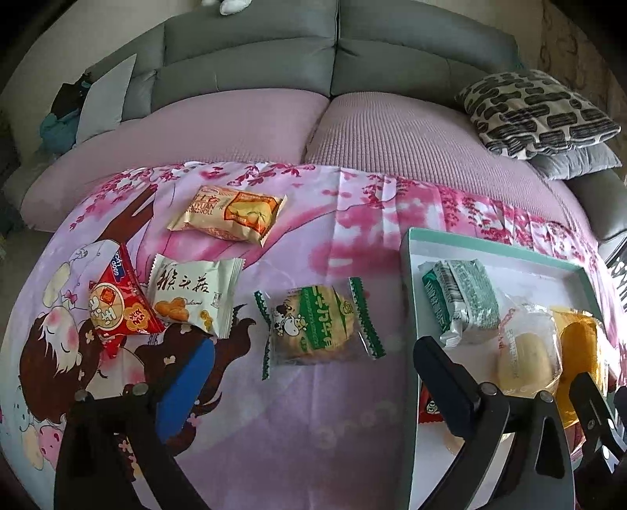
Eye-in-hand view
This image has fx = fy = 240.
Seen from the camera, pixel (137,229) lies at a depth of eight inches.
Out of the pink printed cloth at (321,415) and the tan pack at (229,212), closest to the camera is the pink printed cloth.
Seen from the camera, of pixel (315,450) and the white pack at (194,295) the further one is the white pack at (194,295).
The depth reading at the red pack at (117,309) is five inches.
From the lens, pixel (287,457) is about five inches away.
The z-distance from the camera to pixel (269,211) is eight inches.
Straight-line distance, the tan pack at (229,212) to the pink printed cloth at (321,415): seven inches.
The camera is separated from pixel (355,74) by twenty-four inches.
